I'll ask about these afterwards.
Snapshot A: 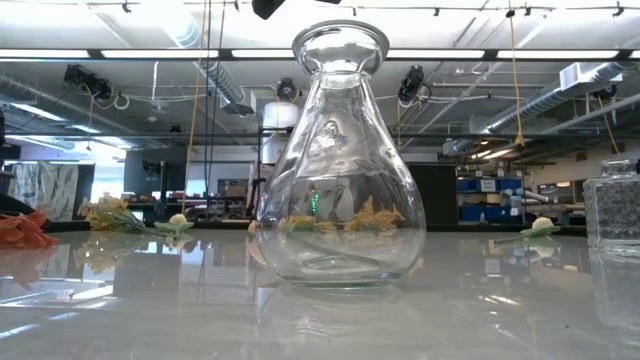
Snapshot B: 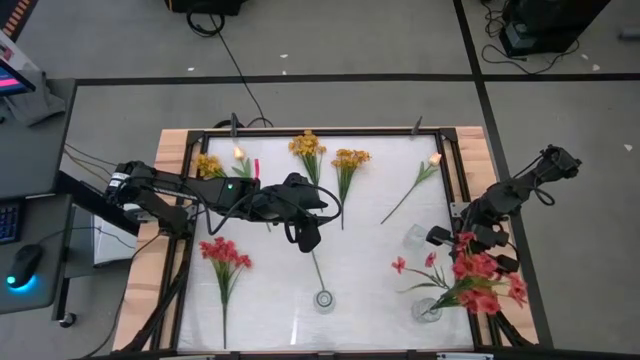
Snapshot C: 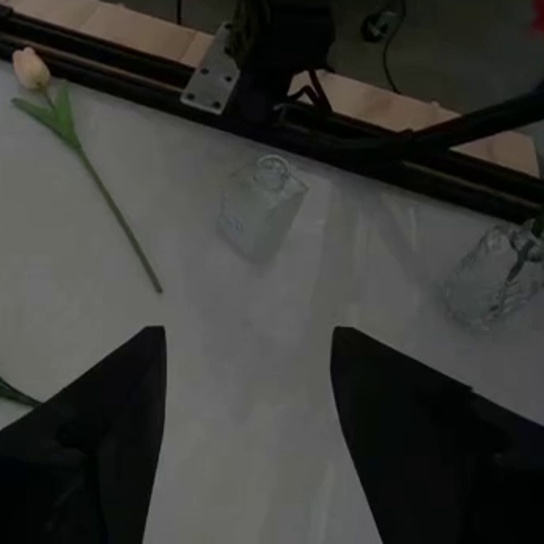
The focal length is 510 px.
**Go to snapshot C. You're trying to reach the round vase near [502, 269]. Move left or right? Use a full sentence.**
For alignment with the round vase near [502, 269], the direction of travel is right.

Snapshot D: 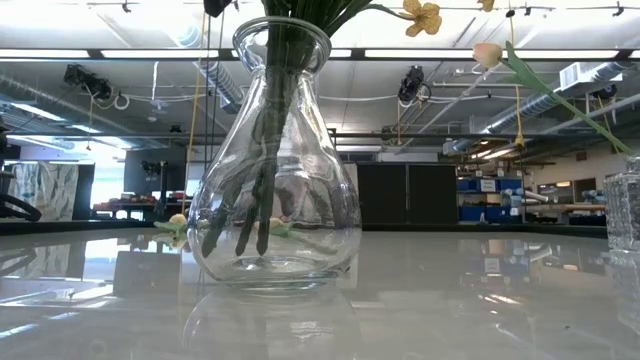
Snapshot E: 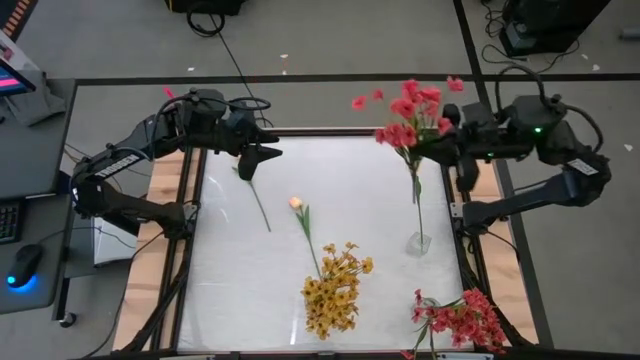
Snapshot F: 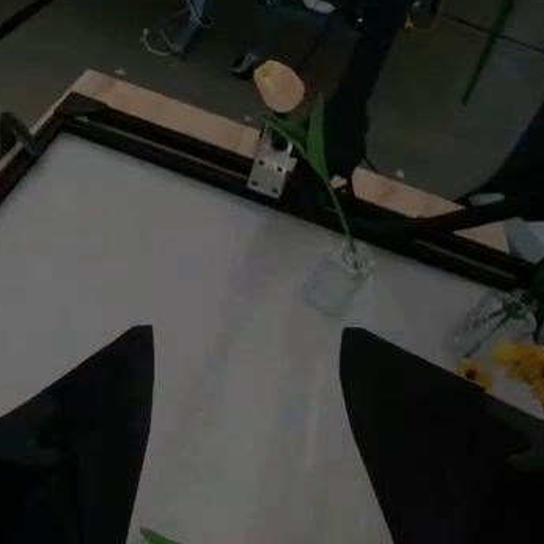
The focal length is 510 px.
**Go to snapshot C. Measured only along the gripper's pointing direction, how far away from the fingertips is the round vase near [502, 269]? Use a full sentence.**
The axial distance from the jaws to the round vase near [502, 269] is 306 mm.

